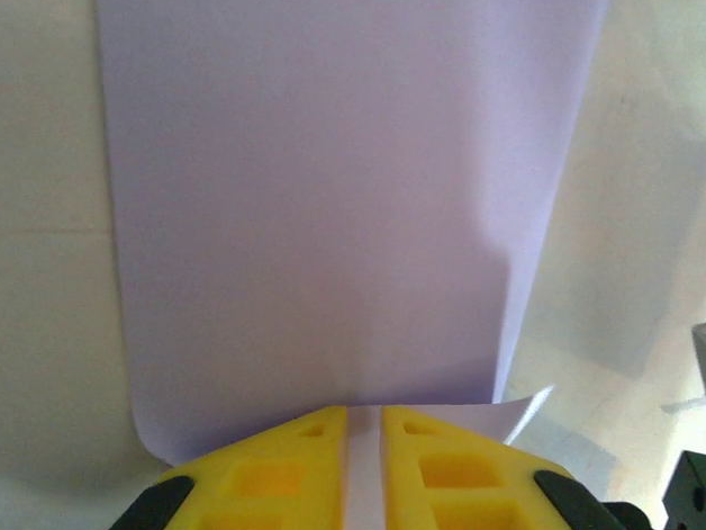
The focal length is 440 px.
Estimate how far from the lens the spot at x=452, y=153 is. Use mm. 97 mm
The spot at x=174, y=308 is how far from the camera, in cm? 6.9 cm
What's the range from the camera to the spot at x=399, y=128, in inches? 3.4 in
